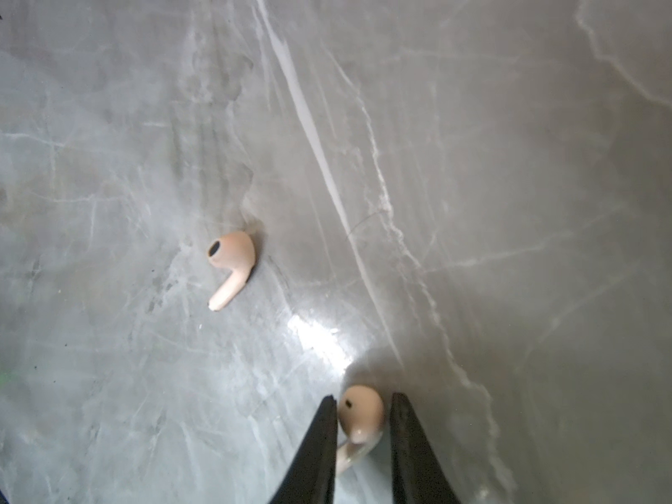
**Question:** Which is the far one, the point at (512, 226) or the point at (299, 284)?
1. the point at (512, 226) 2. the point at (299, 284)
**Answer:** 2

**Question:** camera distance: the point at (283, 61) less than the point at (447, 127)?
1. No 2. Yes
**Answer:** 1

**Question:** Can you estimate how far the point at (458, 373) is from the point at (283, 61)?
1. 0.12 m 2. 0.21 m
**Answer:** 1

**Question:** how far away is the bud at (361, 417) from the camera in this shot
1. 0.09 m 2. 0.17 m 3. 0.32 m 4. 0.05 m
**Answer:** 1

